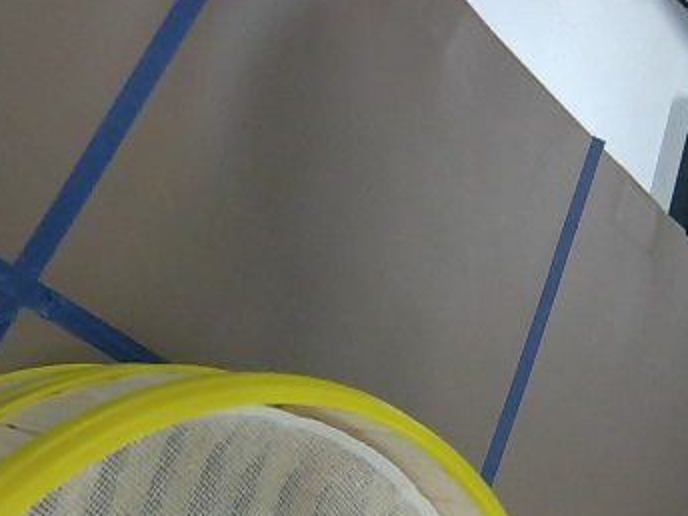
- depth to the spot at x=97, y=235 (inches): 13.0
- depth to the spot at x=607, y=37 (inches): 25.7
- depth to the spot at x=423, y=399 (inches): 16.7
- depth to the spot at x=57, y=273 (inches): 12.6
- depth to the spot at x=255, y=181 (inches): 14.8
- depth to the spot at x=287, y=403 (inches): 9.7
